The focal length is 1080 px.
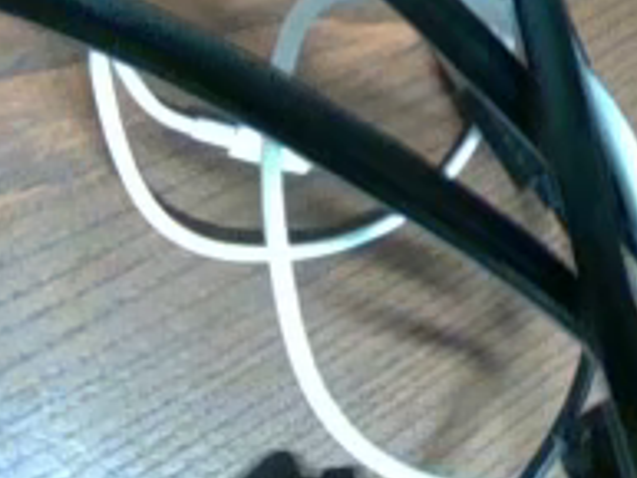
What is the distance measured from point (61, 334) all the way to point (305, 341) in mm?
50

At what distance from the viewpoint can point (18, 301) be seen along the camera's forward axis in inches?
8.38

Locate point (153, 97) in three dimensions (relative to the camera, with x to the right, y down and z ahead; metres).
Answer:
(-0.031, -0.028, 0.221)

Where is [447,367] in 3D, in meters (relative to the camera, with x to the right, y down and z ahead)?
(0.031, 0.030, 0.258)

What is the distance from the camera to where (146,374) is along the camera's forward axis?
0.23 metres

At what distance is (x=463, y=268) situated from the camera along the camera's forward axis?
0.847 feet

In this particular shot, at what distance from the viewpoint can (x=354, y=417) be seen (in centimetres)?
24.8

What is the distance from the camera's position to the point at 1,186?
0.689 feet

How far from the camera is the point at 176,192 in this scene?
0.23 meters

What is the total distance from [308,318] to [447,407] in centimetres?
4.4

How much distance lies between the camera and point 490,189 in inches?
10.25

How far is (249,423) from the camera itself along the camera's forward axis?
0.773ft

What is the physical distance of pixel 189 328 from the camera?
228mm

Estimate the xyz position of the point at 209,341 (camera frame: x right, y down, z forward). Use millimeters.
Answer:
(-21, 20, 231)
